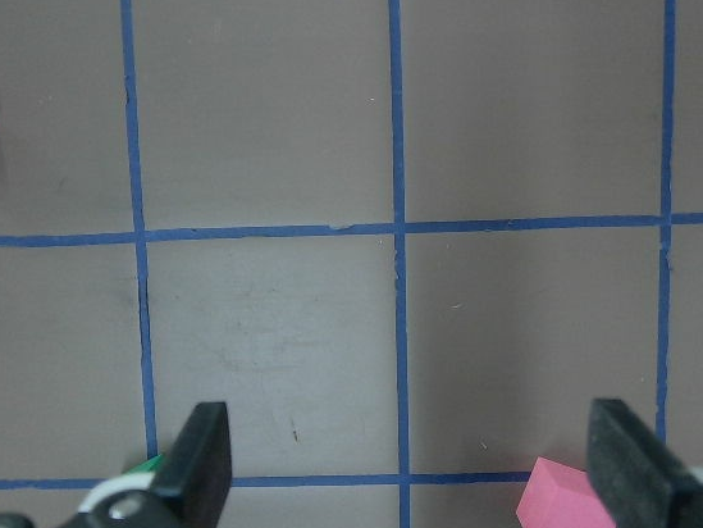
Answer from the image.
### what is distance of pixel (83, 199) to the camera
Pixel (83, 199) sits about 21.7 inches away.

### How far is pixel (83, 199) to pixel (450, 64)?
Close to 13.8 inches.

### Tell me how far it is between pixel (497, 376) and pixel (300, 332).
Approximately 7.3 inches.

